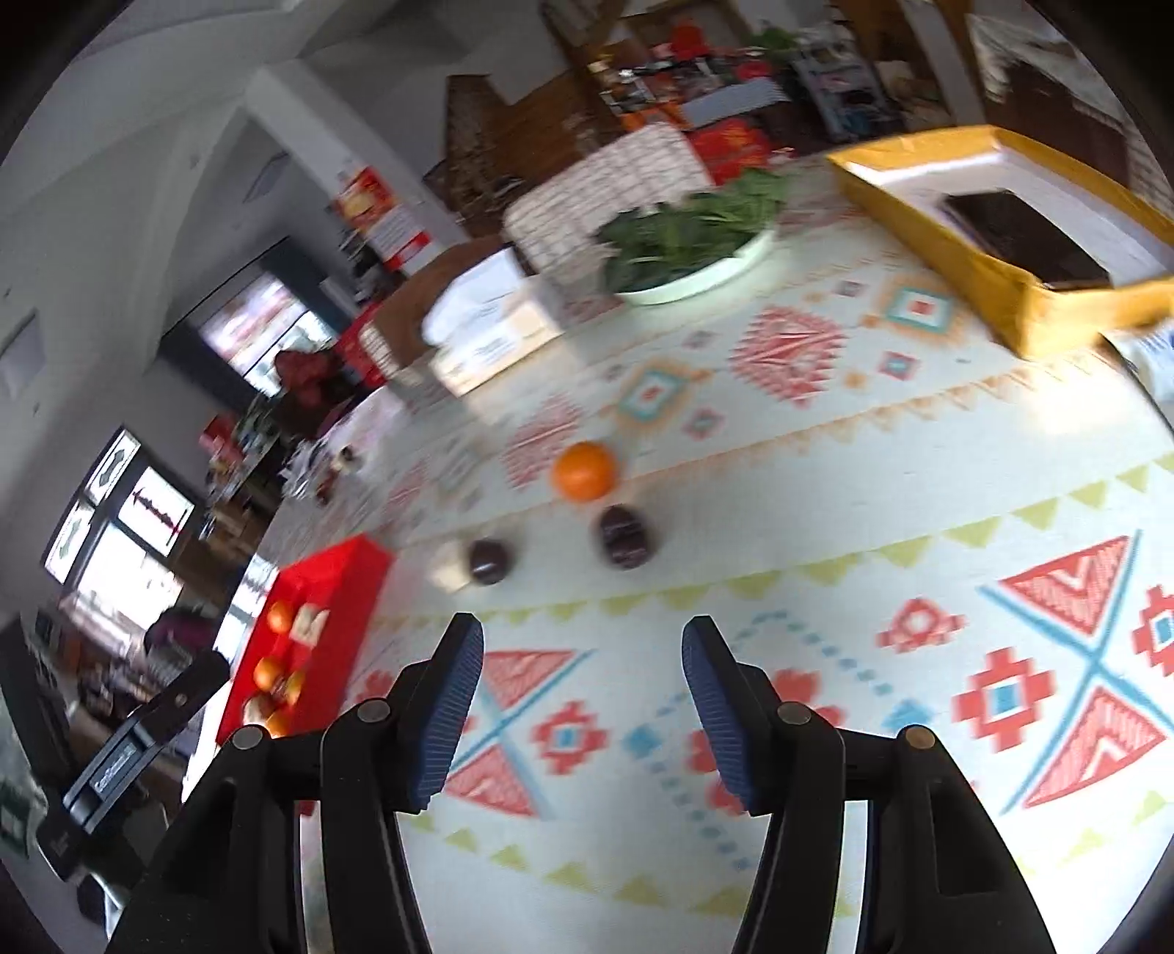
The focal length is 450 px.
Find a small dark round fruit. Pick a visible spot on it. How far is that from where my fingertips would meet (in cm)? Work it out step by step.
Where the fingertips would meet: pixel (583, 630), depth: about 12.9 cm
Small dark round fruit: pixel (491, 561), depth: about 24.2 cm
Ahead = object depth - fingertip depth = 24.2 - 12.9 = 11.3 cm
Right of the fingertips: about -5.0 cm
Down from the fingertips: about -0.6 cm
Total distance = sqrt(ahead^2 + right^2 + down^2) = sqrt(11.3^2 + (-5.0)^2 + (-0.6)^2) = 12.4 cm
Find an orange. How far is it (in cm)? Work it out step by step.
Pixel: (585, 472)
Edge pixels: (552, 482), (616, 461)
Size in the image = sqrt((616 - 552)^2 + (482 - 461)^2) = 67 px
Physical size: about 3.6 cm
Distance from the camera = focal length * physical size / size in the image = 450 * 3.6 / 67 = 24.2 cm
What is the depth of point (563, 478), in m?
0.238
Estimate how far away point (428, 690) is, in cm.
8.2
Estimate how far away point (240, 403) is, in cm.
444.1
